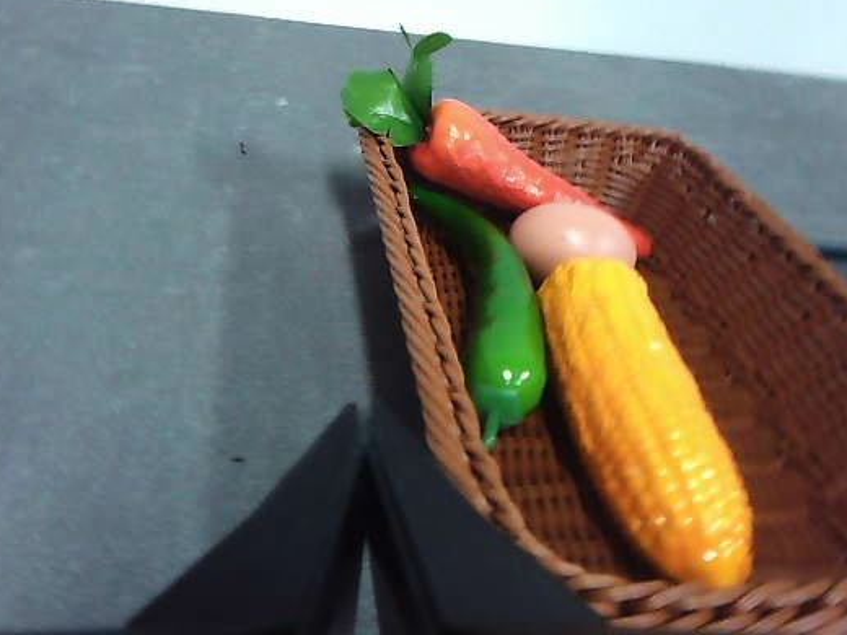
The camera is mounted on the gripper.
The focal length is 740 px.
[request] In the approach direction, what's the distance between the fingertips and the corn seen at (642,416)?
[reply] approx. 10.0 centimeters
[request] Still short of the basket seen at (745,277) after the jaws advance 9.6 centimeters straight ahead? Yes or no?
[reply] yes
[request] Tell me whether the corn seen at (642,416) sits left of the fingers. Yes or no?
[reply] no
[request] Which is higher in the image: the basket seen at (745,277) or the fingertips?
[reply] the basket seen at (745,277)
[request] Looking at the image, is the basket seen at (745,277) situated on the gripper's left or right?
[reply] right
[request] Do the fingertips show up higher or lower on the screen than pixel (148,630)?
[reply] higher
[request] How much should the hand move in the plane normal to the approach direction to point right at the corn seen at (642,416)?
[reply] 8.8 centimeters to the right / 6.4 centimeters down
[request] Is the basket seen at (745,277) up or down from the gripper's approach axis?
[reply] down
